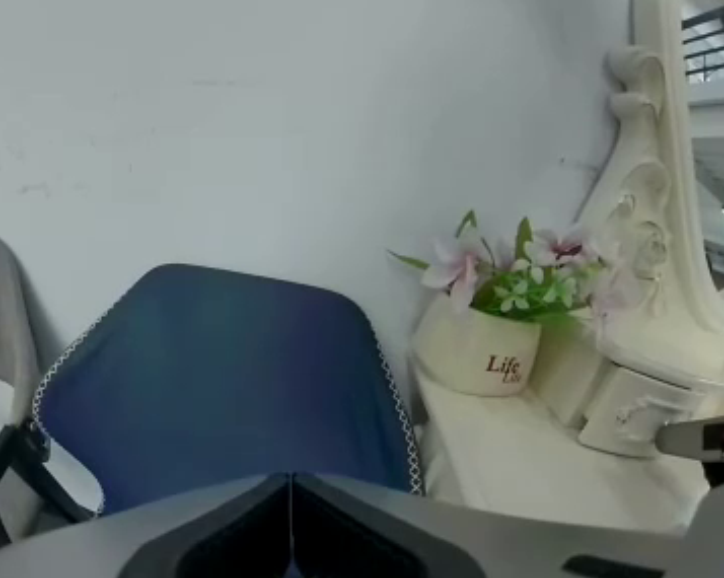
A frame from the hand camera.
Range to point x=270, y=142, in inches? That's 12.4 inches.
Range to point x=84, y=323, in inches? That's 13.4 inches.
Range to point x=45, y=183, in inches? That's 11.3 inches.
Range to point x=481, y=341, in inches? That's 10.9 inches.
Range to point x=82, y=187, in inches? That's 11.7 inches.
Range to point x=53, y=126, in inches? That's 10.6 inches.
